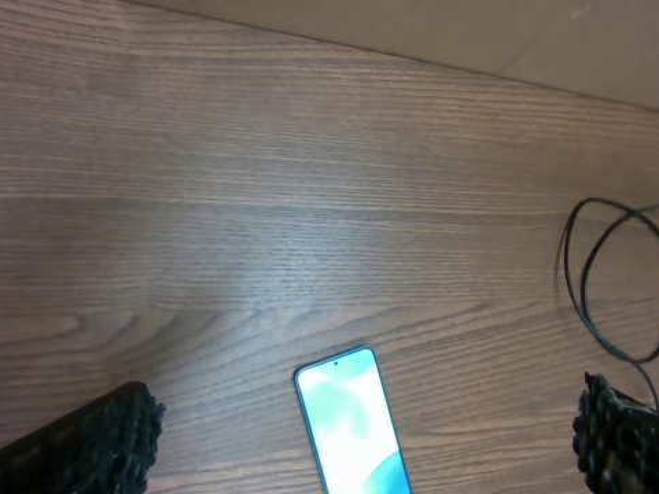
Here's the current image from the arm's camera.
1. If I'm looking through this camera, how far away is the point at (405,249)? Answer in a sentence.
The camera is 43.6 cm from the point at (405,249).
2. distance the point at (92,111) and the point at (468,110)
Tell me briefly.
Best guess: 35.9 cm.
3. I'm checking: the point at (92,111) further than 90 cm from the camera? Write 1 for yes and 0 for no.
0
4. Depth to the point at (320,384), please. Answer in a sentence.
The point at (320,384) sits about 38.7 cm away.
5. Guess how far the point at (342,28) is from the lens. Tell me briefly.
Around 41.2 cm.
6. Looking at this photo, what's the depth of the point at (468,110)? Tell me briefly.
Approximately 47.8 cm.
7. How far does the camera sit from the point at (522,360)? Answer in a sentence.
The camera is 46.5 cm from the point at (522,360).
